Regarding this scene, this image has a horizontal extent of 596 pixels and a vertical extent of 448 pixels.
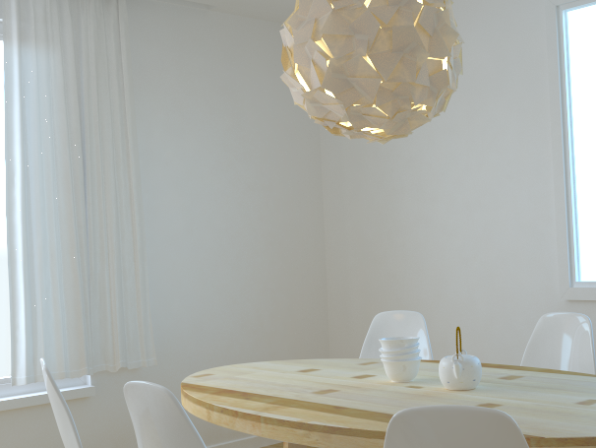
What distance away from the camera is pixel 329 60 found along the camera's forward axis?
2759 millimetres

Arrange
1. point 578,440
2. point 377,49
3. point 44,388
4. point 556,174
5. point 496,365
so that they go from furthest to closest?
point 44,388, point 556,174, point 496,365, point 377,49, point 578,440

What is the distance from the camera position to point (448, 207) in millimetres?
5024

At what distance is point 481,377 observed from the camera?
313 cm

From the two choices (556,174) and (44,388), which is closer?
(556,174)

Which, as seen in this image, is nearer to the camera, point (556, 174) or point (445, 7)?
point (445, 7)

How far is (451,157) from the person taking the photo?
16.4ft

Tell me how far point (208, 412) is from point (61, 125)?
226cm

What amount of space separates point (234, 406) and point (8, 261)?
2.11 metres

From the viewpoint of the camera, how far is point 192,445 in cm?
223

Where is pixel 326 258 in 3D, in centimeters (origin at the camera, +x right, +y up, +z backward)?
(19, -23, -588)

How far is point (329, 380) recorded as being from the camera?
3.28 meters

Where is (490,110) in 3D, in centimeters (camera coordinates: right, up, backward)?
(107, 63, -478)

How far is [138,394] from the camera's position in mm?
2347

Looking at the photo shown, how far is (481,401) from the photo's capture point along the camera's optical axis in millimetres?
2673

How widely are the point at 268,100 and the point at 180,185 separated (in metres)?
0.87

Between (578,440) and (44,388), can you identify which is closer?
(578,440)

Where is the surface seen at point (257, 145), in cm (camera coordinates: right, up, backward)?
(-26, 50, -557)

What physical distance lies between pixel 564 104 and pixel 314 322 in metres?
2.28

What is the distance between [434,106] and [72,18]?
8.53 ft

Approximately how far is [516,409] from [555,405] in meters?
0.12

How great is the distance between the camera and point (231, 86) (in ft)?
17.9

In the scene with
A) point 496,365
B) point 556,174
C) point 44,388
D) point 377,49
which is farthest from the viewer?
point 44,388
